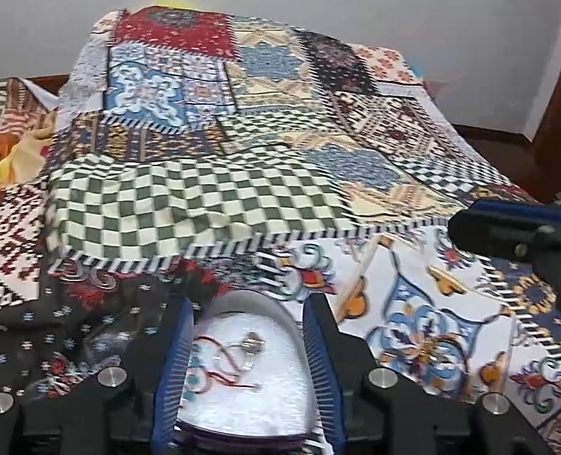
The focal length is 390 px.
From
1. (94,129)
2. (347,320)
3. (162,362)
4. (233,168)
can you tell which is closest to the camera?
(162,362)

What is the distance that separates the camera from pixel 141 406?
0.07 meters

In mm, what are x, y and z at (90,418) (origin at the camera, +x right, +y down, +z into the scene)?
(-37, 39, 63)

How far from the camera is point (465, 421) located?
7.0 cm

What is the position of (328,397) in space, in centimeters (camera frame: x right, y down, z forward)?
(1.2, 4.1, 8.6)

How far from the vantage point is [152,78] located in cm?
55.1

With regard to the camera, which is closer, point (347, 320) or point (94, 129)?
point (347, 320)

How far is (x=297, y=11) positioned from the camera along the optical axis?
136.3cm

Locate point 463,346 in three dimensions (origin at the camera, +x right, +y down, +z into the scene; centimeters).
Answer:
(14.3, 9.2, 26.4)

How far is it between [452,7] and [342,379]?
74.15 inches

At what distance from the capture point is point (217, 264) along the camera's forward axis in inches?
10.92

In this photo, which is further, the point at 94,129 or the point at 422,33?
the point at 422,33

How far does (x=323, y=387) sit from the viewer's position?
9.3 cm

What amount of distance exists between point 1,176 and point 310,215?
45.5cm

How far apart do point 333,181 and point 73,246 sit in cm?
23.3

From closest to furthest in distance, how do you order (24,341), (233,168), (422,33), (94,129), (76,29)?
(24,341)
(233,168)
(94,129)
(76,29)
(422,33)

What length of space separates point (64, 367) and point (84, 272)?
7.0cm

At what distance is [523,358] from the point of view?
0.791ft

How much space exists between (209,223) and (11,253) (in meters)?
0.17

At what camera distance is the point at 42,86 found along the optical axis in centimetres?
76.7

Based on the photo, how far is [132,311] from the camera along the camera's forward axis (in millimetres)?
239

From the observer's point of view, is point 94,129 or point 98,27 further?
point 98,27

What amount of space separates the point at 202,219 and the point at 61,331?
0.14 m
